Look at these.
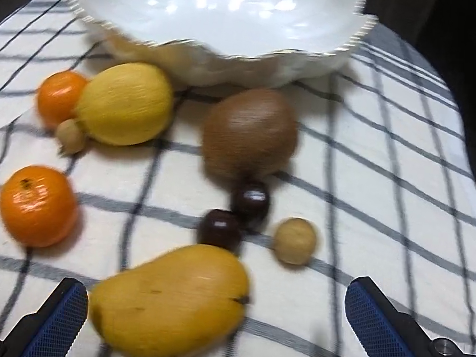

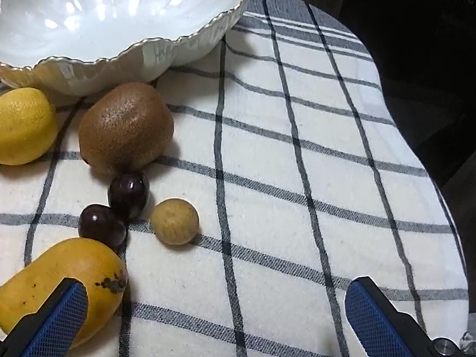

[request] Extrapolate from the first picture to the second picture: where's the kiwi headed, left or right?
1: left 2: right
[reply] 1
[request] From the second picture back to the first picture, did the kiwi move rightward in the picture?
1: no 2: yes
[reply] 2
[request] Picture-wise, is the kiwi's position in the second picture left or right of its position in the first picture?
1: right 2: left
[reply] 2
